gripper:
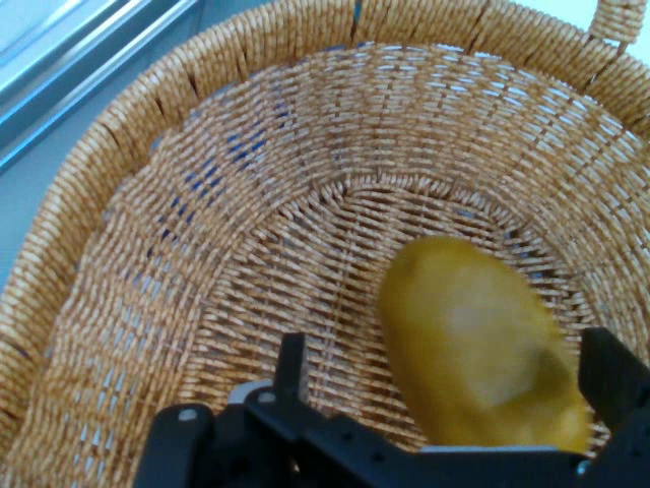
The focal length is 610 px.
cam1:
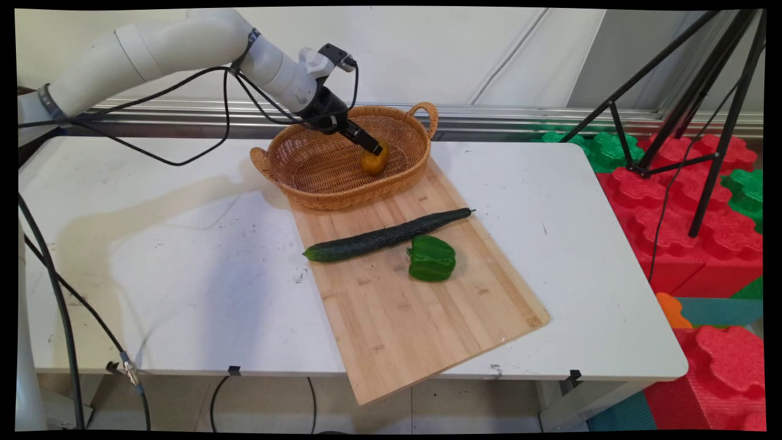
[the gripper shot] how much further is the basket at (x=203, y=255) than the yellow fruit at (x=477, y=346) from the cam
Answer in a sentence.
The extra depth of the basket at (x=203, y=255) over the yellow fruit at (x=477, y=346) is 1.9 inches.

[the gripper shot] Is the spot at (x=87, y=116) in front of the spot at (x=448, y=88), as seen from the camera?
no

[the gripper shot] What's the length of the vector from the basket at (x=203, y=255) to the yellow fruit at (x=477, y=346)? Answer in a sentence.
The straight-line distance between the basket at (x=203, y=255) and the yellow fruit at (x=477, y=346) is 4.5 inches.

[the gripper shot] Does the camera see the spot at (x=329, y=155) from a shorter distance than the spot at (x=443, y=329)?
no

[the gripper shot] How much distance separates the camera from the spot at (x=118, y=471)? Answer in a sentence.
From where the picture was taken, the spot at (x=118, y=471) is about 8.7 inches away.

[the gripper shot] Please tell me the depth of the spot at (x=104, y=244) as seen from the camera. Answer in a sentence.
The distance from the camera to the spot at (x=104, y=244) comes out to 8.4 inches.

